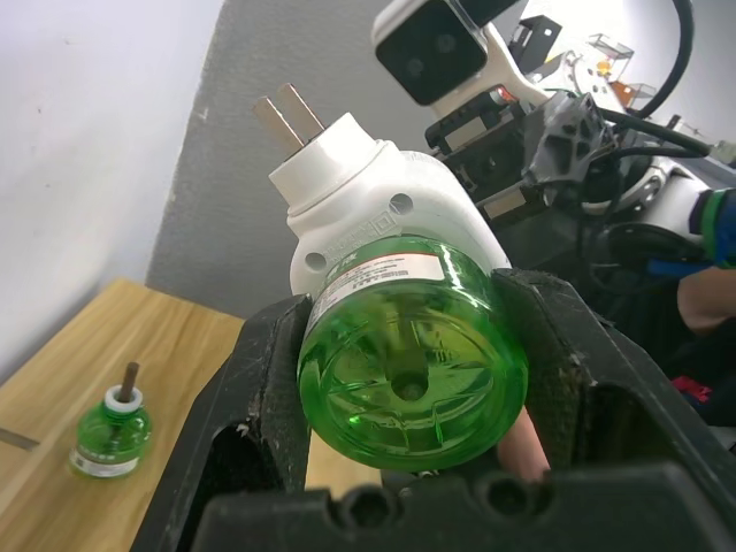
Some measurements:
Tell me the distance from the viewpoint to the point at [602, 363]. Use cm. About 6.5cm.
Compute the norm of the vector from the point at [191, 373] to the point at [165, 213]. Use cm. Close to 37.5cm.
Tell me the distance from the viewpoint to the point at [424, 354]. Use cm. The camera is 8.5cm from the point at [424, 354].
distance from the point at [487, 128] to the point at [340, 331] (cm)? It comes to 15.4cm.
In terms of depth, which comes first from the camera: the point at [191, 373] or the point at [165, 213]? The point at [191, 373], by the look of it.
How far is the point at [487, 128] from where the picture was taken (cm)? Somewhere near 20.4cm.
